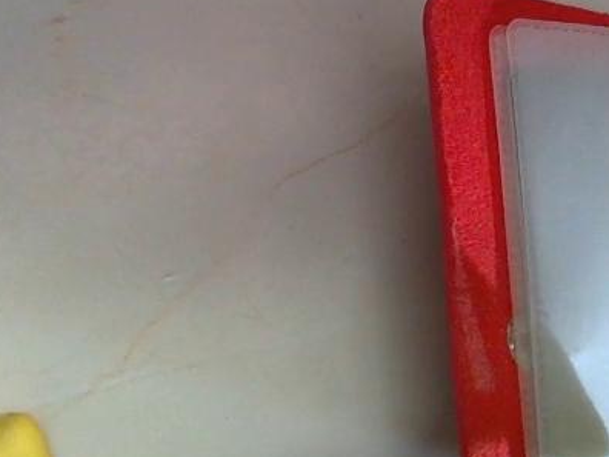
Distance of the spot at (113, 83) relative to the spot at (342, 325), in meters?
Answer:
I'd say 0.055 meters.
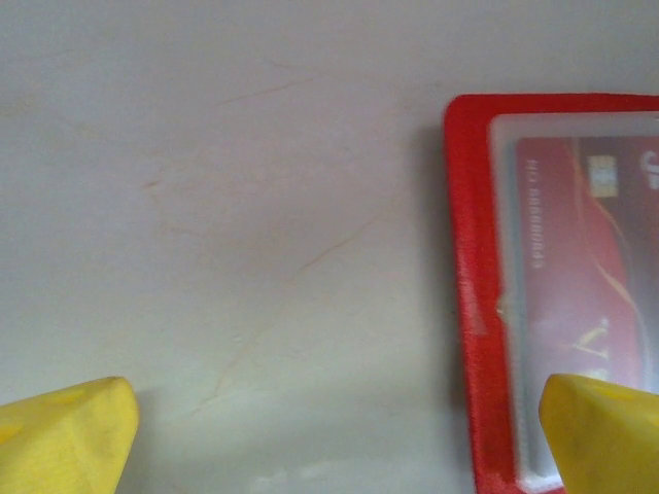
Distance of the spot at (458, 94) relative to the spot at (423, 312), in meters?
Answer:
I'd say 0.062 meters.
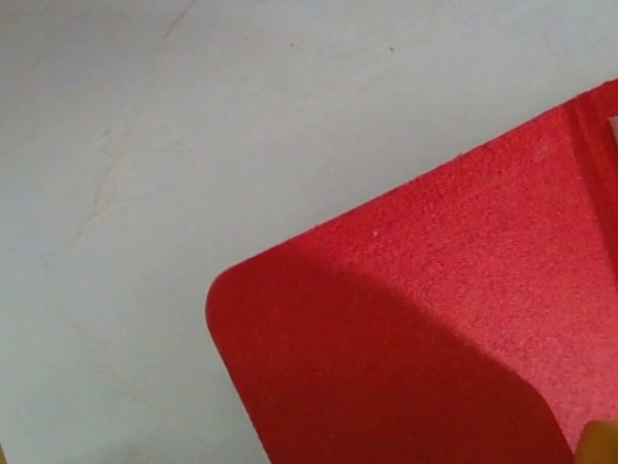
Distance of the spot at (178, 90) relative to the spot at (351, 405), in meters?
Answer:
I'd say 0.071 meters.
